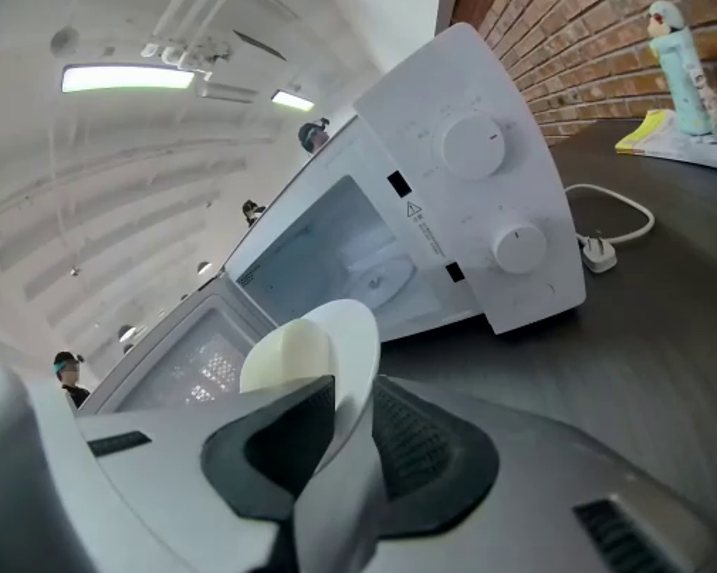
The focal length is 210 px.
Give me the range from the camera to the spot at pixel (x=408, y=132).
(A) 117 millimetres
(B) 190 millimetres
A
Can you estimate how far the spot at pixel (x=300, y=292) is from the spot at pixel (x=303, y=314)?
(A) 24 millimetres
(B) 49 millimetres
B
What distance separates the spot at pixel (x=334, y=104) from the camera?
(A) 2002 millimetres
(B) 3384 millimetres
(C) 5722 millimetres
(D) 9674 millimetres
B
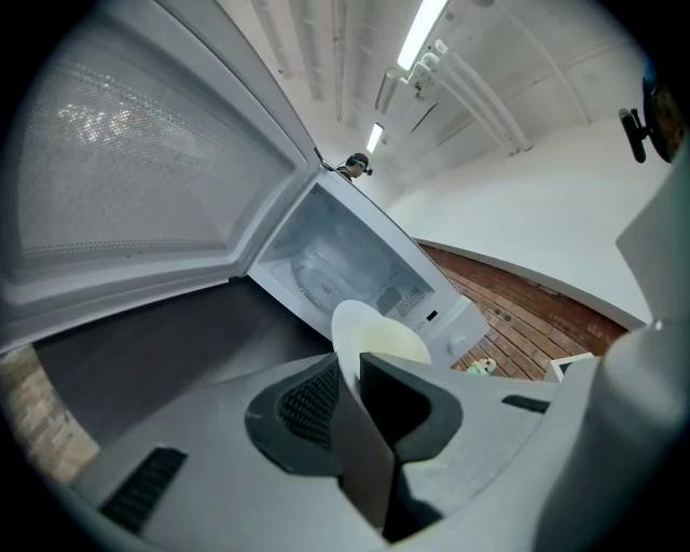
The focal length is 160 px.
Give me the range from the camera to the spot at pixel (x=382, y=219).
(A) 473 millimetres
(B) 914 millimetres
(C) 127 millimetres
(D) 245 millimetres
D
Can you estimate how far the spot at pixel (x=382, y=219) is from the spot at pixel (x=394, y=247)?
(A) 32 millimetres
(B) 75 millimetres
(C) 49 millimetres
C
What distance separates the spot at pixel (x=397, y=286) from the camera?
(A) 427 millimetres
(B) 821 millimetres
A
